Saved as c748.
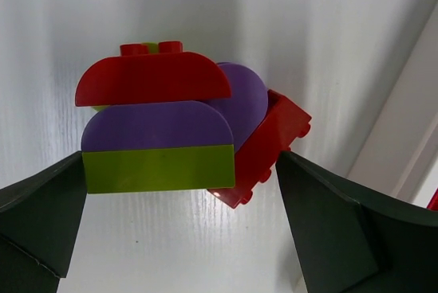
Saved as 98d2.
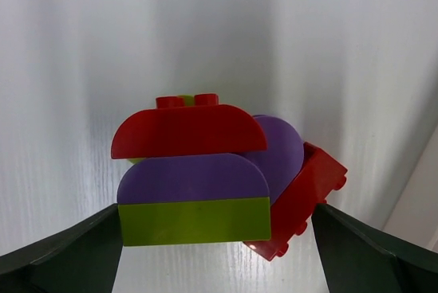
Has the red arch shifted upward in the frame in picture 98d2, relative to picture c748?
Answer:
no
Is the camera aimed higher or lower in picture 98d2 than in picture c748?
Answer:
higher
